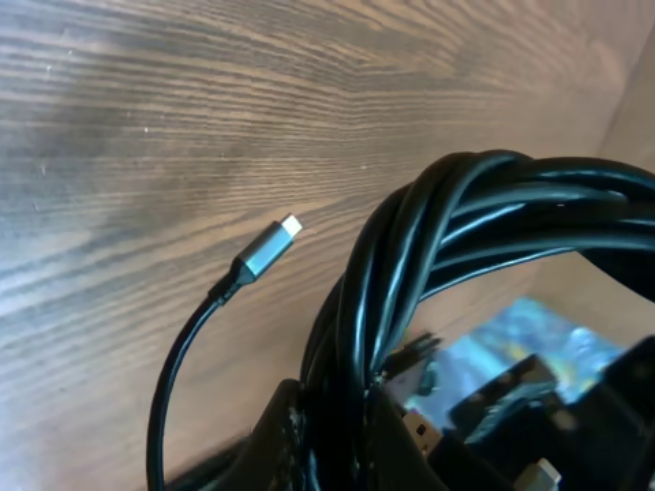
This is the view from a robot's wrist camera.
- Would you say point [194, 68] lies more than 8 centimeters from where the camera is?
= yep
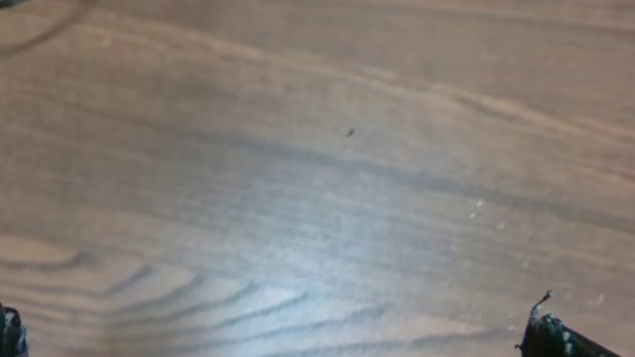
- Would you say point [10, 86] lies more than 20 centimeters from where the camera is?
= yep
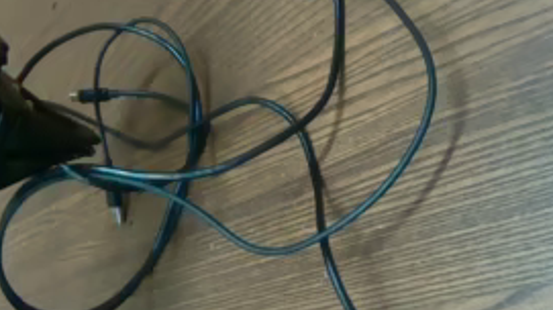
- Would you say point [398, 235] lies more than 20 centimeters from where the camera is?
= yep
